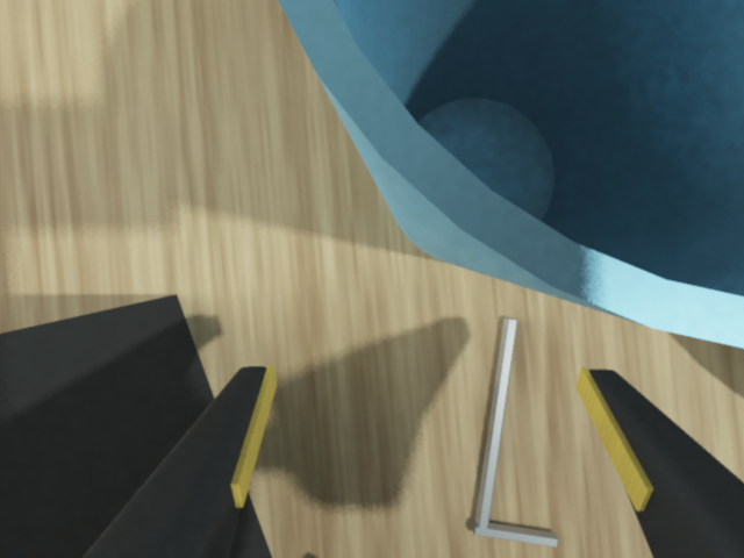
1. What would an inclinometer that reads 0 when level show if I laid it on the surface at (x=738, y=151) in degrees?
Approximately 84 deg.
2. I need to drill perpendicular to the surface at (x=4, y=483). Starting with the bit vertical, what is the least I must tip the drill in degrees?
Approximately 58 deg.
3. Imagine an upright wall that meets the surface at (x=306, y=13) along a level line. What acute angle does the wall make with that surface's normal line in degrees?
Approximately 0 deg.
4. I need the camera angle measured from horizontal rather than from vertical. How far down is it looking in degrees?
Approximately 88 deg.
